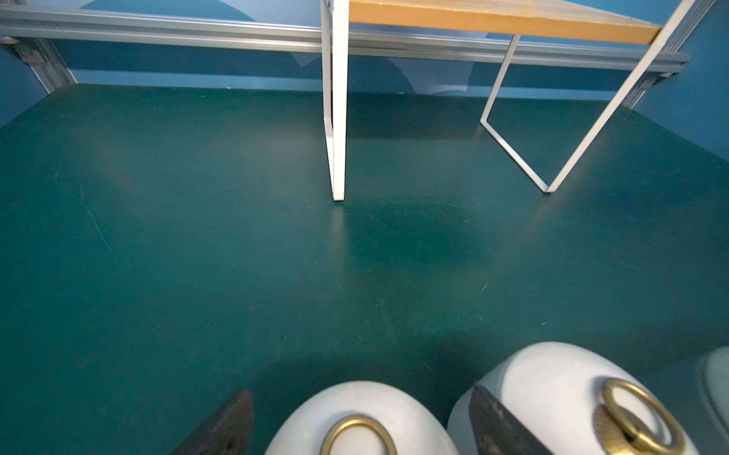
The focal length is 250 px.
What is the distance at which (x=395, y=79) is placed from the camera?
51.0 centimetres

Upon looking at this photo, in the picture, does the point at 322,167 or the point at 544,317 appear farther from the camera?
the point at 322,167

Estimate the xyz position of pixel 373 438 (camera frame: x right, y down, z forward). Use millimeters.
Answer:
(4, 57, 82)

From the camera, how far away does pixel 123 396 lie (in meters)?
0.160

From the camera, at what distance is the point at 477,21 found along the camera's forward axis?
19.7cm

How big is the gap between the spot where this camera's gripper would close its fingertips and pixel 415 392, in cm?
9.8

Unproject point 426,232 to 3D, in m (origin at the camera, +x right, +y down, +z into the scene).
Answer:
(0.070, -0.014, 0.270)

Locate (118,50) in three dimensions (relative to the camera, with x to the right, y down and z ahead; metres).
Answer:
(-0.395, -0.304, 0.419)

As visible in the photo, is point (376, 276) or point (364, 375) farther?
point (376, 276)

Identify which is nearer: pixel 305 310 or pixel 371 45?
pixel 305 310

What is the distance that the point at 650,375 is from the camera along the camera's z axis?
19.6cm

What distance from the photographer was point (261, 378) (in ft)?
0.565

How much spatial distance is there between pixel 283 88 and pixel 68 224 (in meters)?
0.386

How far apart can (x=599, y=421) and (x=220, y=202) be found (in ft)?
1.035

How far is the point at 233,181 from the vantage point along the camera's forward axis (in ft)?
0.971

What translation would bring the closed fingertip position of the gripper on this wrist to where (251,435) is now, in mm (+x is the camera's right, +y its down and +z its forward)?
(-65, 55, 58)

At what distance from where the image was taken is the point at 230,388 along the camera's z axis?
167mm

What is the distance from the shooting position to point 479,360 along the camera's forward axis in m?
0.192

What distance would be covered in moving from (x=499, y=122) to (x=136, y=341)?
0.563 metres

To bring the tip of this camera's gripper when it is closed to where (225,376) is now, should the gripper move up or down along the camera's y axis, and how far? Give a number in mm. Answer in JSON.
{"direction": "down", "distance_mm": 31}

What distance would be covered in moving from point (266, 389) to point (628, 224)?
0.429m

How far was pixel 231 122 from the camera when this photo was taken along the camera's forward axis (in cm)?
38.0

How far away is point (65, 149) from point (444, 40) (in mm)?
578

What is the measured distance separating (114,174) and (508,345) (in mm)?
431

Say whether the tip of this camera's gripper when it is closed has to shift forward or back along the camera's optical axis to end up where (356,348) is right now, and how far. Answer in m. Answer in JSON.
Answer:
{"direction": "forward", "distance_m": 0.095}

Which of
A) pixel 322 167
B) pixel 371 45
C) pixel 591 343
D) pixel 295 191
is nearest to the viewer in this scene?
pixel 591 343

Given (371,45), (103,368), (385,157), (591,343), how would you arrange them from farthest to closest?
(371,45) > (385,157) > (591,343) > (103,368)
